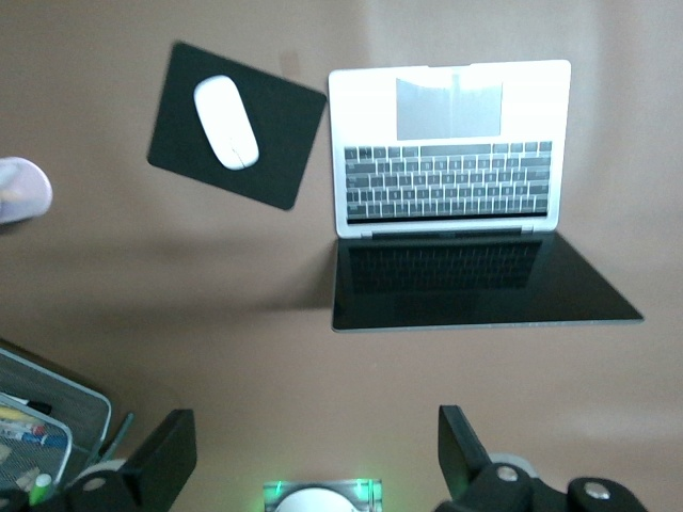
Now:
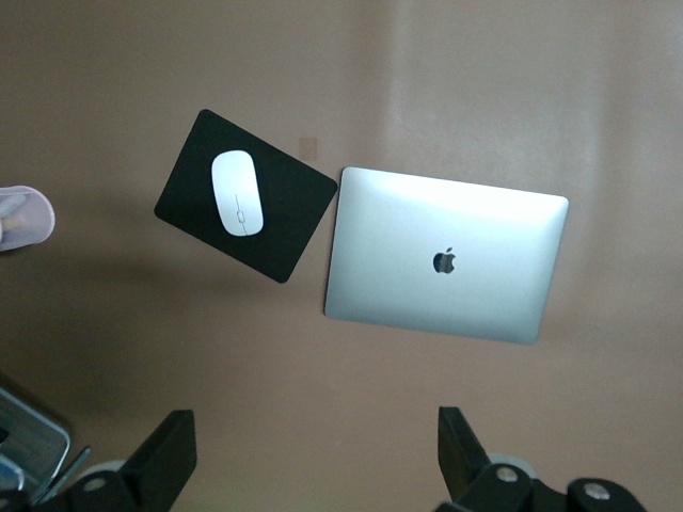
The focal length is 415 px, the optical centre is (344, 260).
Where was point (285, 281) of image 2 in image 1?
[291, 207]
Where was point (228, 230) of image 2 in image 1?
[225, 164]
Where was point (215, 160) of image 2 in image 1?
[195, 90]
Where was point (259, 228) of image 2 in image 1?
[256, 156]
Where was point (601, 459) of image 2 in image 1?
[645, 337]
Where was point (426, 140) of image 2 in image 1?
[409, 29]
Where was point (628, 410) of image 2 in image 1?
[666, 281]
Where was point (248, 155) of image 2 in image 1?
[228, 78]
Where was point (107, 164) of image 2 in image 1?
[90, 119]
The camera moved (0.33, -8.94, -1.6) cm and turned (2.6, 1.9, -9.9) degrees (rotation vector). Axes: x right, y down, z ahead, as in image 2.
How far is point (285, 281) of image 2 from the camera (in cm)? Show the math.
Match in image 1: (291, 207)
Lens distortion: small
Without the rotation = (291, 207) rotated by (-2.6, -1.9, 9.9) degrees = (286, 216)
Parallax in y = 216 - 281 = -65 px
Pixels from centre = 216 - 260 = -44 px
Depth = (focal length * move down - pixels from centre * move ahead) / parallax = (415 * (-8.94) - (-44) * (-1.6)) / (-65) = (-3710.1 - 70.4) / (-65) = -3780.5 / (-65) = 58.2 cm
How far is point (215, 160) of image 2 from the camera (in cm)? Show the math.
Match in image 1: (195, 90)
Lens distortion: small
Without the rotation = (195, 90) rotated by (-2.6, -1.9, 9.9) degrees = (212, 86)
Parallax in y = 86 - 160 = -74 px
Pixels from centre = 86 - 260 = -174 px
Depth = (focal length * move down - pixels from centre * move ahead) / parallax = (415 * (-8.94) - (-174) * (-1.6)) / (-74) = (-3710.1 - 278.4) / (-74) = -3988.5 / (-74) = 53.9 cm
